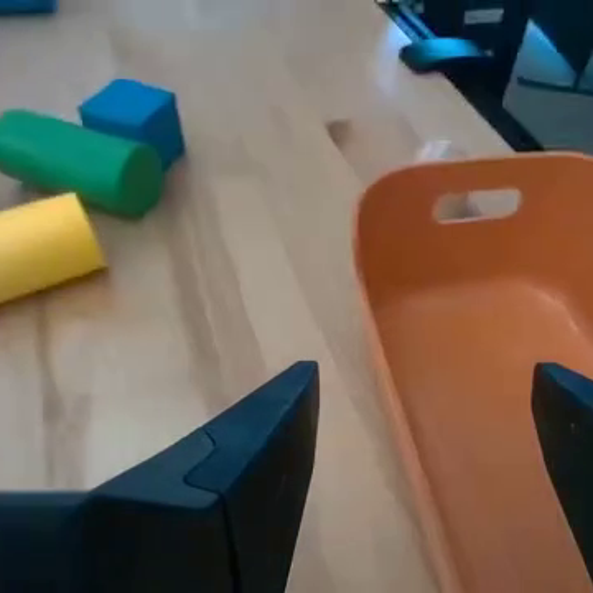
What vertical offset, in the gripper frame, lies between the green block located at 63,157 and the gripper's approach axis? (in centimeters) Up 3.8 cm.
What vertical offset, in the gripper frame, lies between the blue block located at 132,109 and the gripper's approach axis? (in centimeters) Up 5.5 cm.
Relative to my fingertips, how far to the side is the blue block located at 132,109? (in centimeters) Left 11.3 cm.
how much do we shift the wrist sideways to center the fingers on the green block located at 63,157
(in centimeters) Left 13.3 cm.
